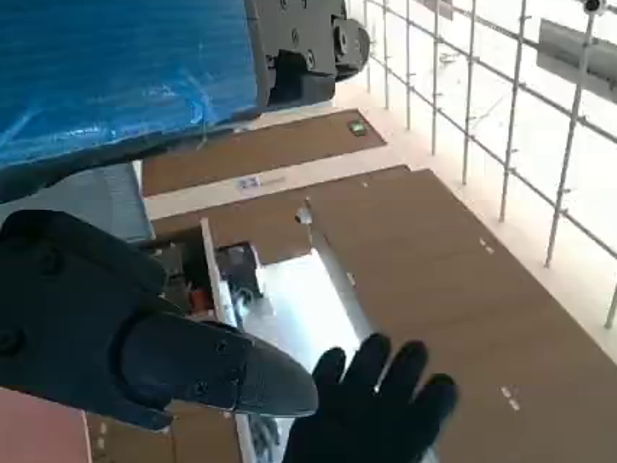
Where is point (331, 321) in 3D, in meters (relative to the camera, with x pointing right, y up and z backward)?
(0.122, -0.490, -3.070)

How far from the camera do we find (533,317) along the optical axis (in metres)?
2.79

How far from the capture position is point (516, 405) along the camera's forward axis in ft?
7.83

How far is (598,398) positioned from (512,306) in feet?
1.95

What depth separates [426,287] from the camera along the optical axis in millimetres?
2990

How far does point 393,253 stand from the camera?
10.578 feet

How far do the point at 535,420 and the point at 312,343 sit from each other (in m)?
1.11

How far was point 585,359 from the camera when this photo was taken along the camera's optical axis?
256.8 cm

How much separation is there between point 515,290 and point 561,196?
832 millimetres

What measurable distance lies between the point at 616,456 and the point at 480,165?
2.29m

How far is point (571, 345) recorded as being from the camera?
8.660ft

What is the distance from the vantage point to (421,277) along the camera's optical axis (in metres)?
3.05

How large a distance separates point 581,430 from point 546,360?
1.182 feet

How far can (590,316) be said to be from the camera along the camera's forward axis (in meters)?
2.95

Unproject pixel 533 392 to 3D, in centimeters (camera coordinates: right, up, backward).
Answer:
(95.4, -68.5, -243.0)

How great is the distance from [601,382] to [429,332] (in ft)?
2.45

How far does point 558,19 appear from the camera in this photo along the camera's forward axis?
330.8 centimetres

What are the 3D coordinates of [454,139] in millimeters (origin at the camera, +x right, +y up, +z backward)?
(1085, 682, -4322)
